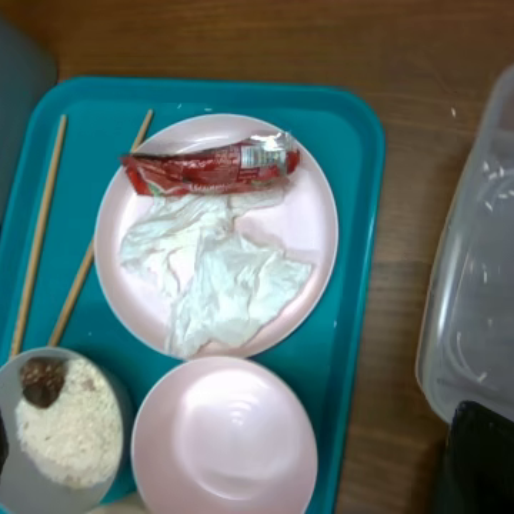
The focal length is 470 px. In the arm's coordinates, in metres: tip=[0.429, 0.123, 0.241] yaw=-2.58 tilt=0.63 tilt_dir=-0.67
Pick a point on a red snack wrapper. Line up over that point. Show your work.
Red snack wrapper: at (252, 164)
Going straight down, the gripper lands at: (305, 358)
Offset right in the image ≈ -0.032 m
Offset up in the image ≈ 0.133 m
Image right, in the arm's axes = (cos(yaw), sin(yaw)) = (cos(-2.58), sin(-2.58)) = (-0.846, -0.533)
Image up, in the arm's axes = (-sin(yaw), cos(yaw)) = (0.533, -0.846)
Move = offset right × image right + offset up × image up = -0.032 × (-0.846, -0.533) + 0.133 × (0.533, -0.846) = (0.098, -0.095) m
Goal = tip + move = (0.429, 0.123) + (0.098, -0.095) = (0.527, 0.028) m
Length of the move = √(0.098² + (-0.095)²) = 0.136 m
Lined up before moving (within 0.02 m)? 0.136 ≥ 0.02, so no
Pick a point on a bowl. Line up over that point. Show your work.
Bowl: at (223, 447)
Going straight down, the gripper lands at: (305, 358)
Offset right in the image ≈ -0.058 m
Offset up in the image ≈ -0.063 m
Image right, in the arm's axes = (cos(yaw), sin(yaw)) = (cos(-2.58), sin(-2.58)) = (-0.846, -0.533)
Image up, in the arm's axes = (-sin(yaw), cos(yaw)) = (0.533, -0.846)
Move = offset right × image right + offset up × image up = -0.058 × (-0.846, -0.533) + (-0.063) × (0.533, -0.846) = (0.015, 0.084) m
Goal = tip + move = (0.429, 0.123) + (0.015, 0.084) = (0.444, 0.207) m
Length of the move = √(0.015² + 0.084²) = 0.085 m
Lined up before moving (within 0.02 m)? 0.085 ≥ 0.02, so no
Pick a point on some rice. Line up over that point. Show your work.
Rice: at (72, 433)
Going straight down, the gripper lands at: (305, 358)
Offset right in the image ≈ -0.177 m
Offset up in the image ≈ -0.059 m
Image right, in the arm's axes = (cos(yaw), sin(yaw)) = (cos(-2.58), sin(-2.58)) = (-0.846, -0.533)
Image up, in the arm's axes = (-sin(yaw), cos(yaw)) = (0.533, -0.846)
Move = offset right × image right + offset up × image up = -0.177 × (-0.846, -0.533) + (-0.059) × (0.533, -0.846) = (0.118, 0.144) m
Goal = tip + move = (0.429, 0.123) + (0.118, 0.144) = (0.547, 0.267) m
Length of the move = √(0.118² + 0.144²) = 0.186 m
Lined up before moving (within 0.02 m)? 0.186 ≥ 0.02, so no
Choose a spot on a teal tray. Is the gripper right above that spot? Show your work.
Teal tray: at (329, 119)
Going straight down, the gripper lands at: (305, 358)
Offset right in the image ≈ 0.021 m
Offset up in the image ≈ 0.177 m
Image right, in the arm's axes = (cos(yaw), sin(yaw)) = (cos(-2.58), sin(-2.58)) = (-0.846, -0.533)
Image up, in the arm's axes = (-sin(yaw), cos(yaw)) = (0.533, -0.846)
Move = offset right × image right + offset up × image up = 0.021 × (-0.846, -0.533) + 0.177 × (0.533, -0.846) = (0.077, -0.161) m
Goal = tip + move = (0.429, 0.123) + (0.077, -0.161) = (0.506, -0.038) m
Length of the move = √(0.077² + (-0.161)²) = 0.178 m
Lined up (within 0.02 m)? 0.178 ≥ 0.02, so no
